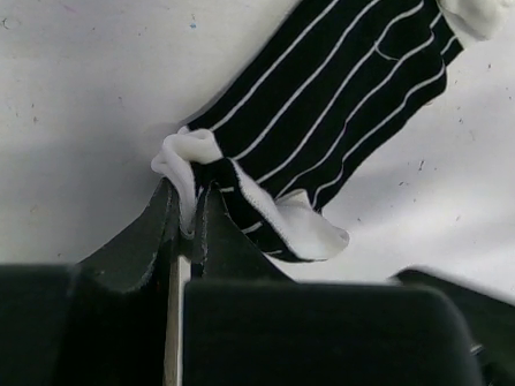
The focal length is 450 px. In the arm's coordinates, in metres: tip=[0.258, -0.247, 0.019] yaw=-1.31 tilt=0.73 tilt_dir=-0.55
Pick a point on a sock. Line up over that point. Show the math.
Sock: pixel (358, 58)
Going straight down, the gripper lands at: (178, 176)
Gap right in the image ≈ 0.074 m
Gap up in the image ≈ 0.036 m
Image right, in the arm's axes = (cos(yaw), sin(yaw)) = (cos(-1.31), sin(-1.31)) = (0.258, -0.966)
Image up, in the arm's axes = (-sin(yaw), cos(yaw)) = (0.966, 0.258)
Move = gap right × image right + gap up × image up = 0.074 × (0.258, -0.966) + 0.036 × (0.966, 0.258) = (0.054, -0.062) m
New position = tip + move = (0.258, -0.247) + (0.054, -0.062) = (0.312, -0.309) m
Distance to move = √(0.054² + (-0.062)²) = 0.082 m
Lined up before moving (within 0.02 m)? 0.082 ≥ 0.02, so no
